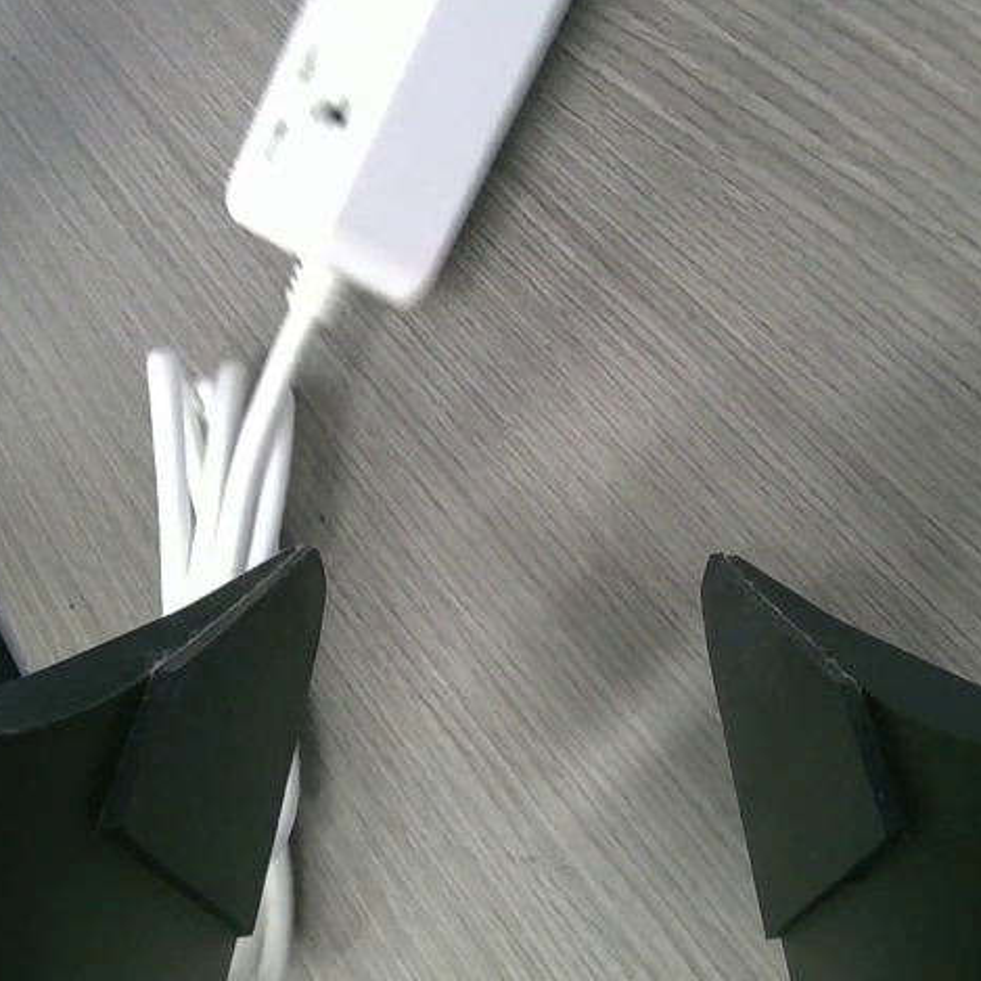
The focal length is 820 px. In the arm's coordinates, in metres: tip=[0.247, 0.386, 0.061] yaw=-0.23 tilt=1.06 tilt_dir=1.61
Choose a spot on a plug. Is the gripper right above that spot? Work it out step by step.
Plug: at (402, 76)
Going straight down, the gripper lands at: (596, 578)
Offset right in the image ≈ -0.025 m
Offset up in the image ≈ 0.105 m
Image right, in the arm's axes = (cos(yaw), sin(yaw)) = (cos(-0.23), sin(-0.23)) = (0.974, -0.228)
Image up, in the arm's axes = (-sin(yaw), cos(yaw)) = (0.228, 0.974)
Move = offset right × image right + offset up × image up = -0.025 × (0.974, -0.228) + 0.105 × (0.228, 0.974) = (0.000, 0.108) m
Target = tip + move = (0.247, 0.386) + (0.000, 0.108) = (0.247, 0.494) m
Length of the move = √(0.000² + 0.108²) = 0.108 m
Lined up (within 0.02 m)? 0.108 ≥ 0.02, so no
